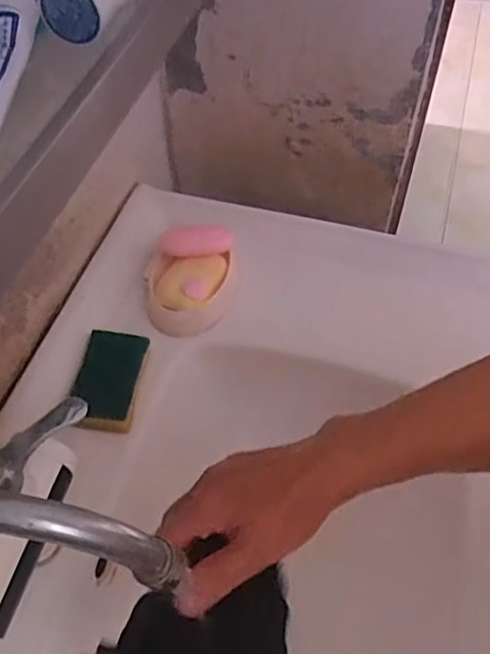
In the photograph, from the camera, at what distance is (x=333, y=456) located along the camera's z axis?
398mm

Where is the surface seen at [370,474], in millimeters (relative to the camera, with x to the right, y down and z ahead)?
(78, 92, 399)

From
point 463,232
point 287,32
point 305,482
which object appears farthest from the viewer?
point 463,232

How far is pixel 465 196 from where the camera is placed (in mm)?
1822

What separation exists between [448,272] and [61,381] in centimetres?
41.6

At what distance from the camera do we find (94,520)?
11.22 inches

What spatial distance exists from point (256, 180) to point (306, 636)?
20.75 inches

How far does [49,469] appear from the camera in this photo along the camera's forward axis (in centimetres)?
47.9

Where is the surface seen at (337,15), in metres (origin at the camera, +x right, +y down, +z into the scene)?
(0.089, -0.299, 0.574)

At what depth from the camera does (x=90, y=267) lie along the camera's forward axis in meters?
0.65

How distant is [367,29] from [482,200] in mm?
1368

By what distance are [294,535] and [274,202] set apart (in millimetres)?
501

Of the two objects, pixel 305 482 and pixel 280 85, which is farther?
pixel 280 85

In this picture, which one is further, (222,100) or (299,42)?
(222,100)

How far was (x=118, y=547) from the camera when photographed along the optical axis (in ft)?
0.94

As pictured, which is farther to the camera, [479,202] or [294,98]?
[479,202]

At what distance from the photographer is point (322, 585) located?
694 millimetres

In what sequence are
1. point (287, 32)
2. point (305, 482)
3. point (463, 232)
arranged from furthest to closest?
1. point (463, 232)
2. point (287, 32)
3. point (305, 482)

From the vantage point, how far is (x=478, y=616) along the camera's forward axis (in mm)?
677

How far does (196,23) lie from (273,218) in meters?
0.23

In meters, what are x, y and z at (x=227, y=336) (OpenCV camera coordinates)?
(-0.018, 0.009, 0.630)

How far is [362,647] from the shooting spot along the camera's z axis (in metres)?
0.67

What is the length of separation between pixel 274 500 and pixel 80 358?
0.28m
